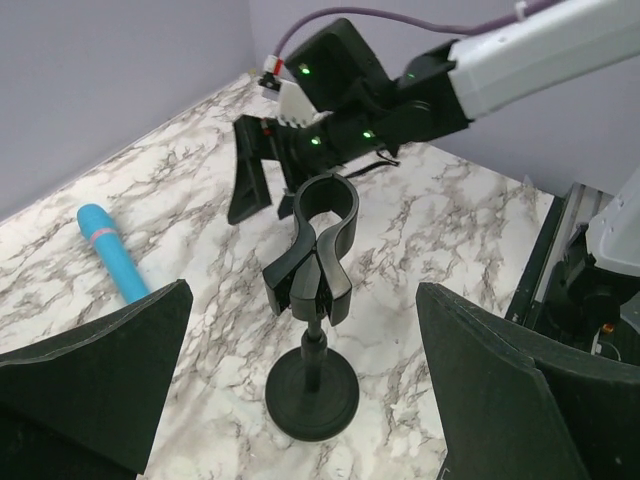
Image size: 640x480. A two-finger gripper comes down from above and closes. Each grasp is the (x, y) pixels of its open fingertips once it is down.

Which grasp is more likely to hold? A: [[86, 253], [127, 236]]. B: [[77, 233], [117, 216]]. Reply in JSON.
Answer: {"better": "A", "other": "off_balance"}

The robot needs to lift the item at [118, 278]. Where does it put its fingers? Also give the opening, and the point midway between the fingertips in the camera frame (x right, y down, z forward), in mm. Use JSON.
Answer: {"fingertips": [[95, 265], [134, 248]], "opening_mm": 56, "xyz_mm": [-299, 17, 561]}

